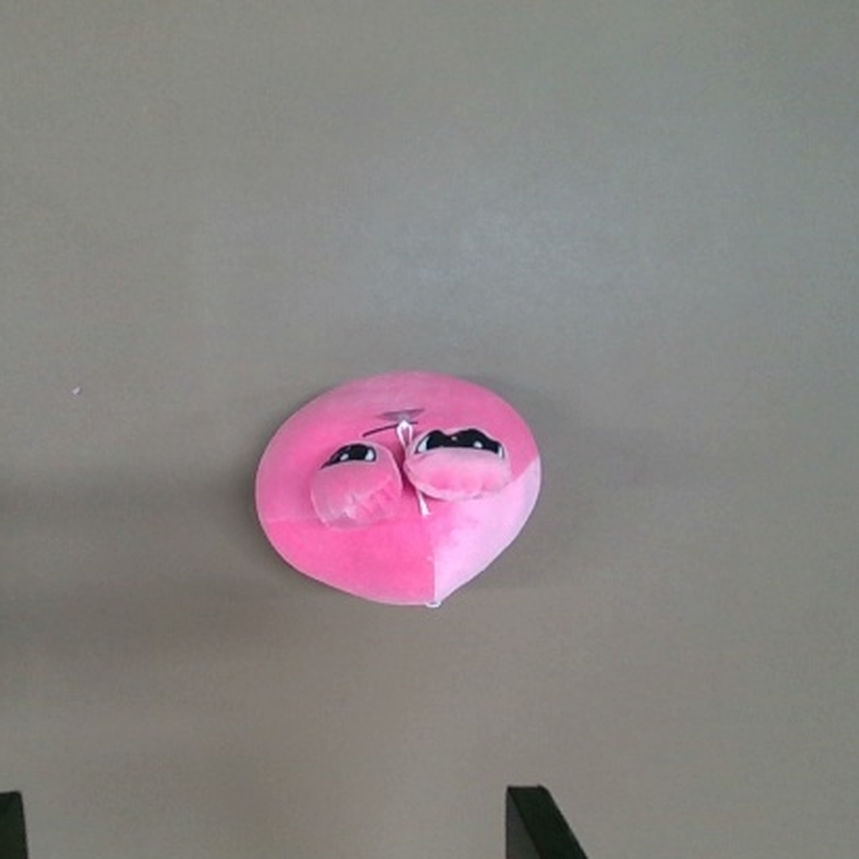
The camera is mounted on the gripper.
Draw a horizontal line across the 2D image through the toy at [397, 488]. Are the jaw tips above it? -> no
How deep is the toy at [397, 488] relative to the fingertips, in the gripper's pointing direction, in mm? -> about 283 mm
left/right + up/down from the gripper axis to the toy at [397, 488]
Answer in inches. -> 2.1 in to the right / 1.5 in up
